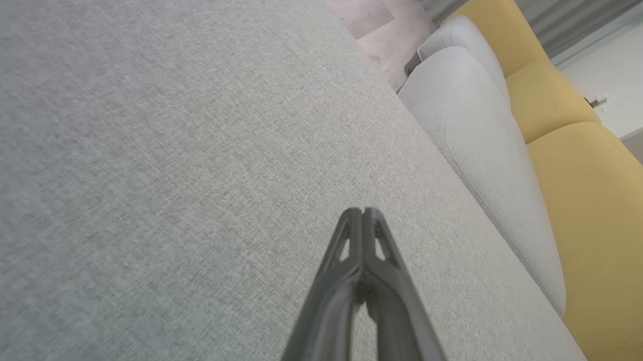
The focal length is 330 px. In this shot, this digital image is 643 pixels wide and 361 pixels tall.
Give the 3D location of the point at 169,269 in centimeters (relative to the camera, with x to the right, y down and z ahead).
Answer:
(-5.8, 3.5, 13.3)

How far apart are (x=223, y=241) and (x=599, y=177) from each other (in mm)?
1313

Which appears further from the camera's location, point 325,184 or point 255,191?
point 325,184

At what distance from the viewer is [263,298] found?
15.0 cm

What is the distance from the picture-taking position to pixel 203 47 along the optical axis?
0.202m

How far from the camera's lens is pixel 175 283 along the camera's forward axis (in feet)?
0.433

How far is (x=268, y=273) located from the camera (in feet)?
0.517

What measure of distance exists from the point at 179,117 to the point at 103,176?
4.6 centimetres

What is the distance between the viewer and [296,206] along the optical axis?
7.32 inches

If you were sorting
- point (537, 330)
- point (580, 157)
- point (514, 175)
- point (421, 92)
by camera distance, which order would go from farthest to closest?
point (580, 157) → point (421, 92) → point (514, 175) → point (537, 330)

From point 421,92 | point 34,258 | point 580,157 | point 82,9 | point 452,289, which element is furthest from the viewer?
point 580,157

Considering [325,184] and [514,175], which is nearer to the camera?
[325,184]

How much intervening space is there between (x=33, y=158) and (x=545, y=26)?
152.40 inches

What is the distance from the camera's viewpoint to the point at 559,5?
281.3 cm

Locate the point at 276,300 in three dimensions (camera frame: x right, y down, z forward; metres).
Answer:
(-0.020, 0.055, 0.154)

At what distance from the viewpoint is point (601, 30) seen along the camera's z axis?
8.948 feet

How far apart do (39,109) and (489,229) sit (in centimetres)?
43.0

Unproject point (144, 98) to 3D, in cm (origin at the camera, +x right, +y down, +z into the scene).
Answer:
(-7.9, -3.7, 16.0)

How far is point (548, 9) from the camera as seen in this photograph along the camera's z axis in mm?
2860

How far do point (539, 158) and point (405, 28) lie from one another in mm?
1327

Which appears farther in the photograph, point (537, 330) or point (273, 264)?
point (537, 330)

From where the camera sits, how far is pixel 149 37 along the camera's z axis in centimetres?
18.0

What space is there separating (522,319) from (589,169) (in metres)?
1.078
